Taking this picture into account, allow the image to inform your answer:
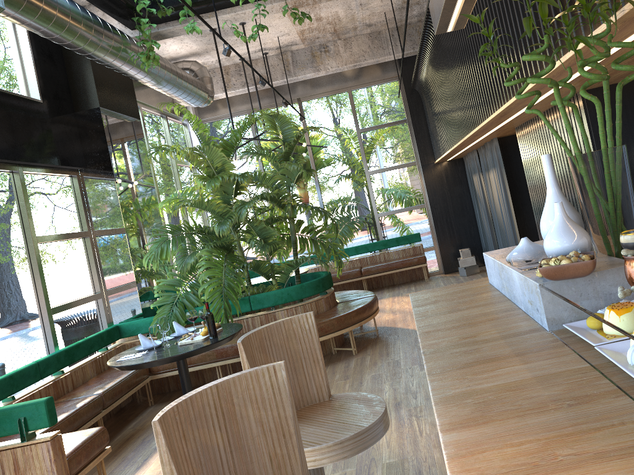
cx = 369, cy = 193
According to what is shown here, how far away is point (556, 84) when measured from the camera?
1.90m

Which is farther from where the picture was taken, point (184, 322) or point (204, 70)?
point (204, 70)

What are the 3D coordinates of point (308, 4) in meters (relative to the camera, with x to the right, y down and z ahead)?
(-0.72, -2.20, 6.38)

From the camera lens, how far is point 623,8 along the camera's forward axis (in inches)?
77.2

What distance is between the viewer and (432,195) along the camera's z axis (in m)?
10.1

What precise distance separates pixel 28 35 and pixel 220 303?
3.37m

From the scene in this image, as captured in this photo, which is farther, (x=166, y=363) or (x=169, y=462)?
(x=166, y=363)

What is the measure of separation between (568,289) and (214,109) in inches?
380

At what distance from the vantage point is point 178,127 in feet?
32.3

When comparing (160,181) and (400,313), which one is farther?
(160,181)

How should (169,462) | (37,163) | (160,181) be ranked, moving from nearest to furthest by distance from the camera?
(169,462) < (37,163) < (160,181)

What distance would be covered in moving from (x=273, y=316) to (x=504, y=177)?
3.20 metres

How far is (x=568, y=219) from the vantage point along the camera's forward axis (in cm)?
184

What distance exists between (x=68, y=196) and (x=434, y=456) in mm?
4821

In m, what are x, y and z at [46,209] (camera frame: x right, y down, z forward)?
(-3.27, 0.16, 5.56)

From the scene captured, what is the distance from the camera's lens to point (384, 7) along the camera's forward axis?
8.41 metres

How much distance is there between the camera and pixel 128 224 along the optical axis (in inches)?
247

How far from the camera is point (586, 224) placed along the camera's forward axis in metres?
1.97

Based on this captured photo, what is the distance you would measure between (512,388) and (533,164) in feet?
14.8

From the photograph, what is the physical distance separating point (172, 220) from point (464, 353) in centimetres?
779

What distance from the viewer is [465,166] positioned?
9.77 m

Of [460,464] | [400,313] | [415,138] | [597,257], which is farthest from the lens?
[415,138]

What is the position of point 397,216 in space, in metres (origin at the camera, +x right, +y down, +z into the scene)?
(0.52, 0.42, 10.32)
